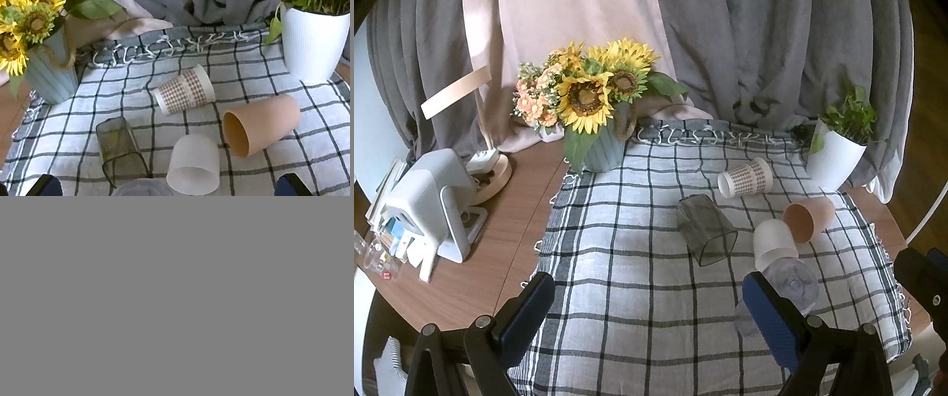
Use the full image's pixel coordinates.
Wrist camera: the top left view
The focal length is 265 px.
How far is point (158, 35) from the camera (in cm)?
62.9
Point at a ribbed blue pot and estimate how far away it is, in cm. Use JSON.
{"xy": [53, 76], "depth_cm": 51.6}
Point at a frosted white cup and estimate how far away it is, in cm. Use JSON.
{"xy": [194, 165], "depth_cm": 31.1}
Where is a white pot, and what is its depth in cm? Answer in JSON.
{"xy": [314, 39], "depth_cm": 39.4}
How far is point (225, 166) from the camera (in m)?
0.38
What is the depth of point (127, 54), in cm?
63.5
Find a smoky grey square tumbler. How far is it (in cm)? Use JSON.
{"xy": [121, 150], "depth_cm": 34.5}
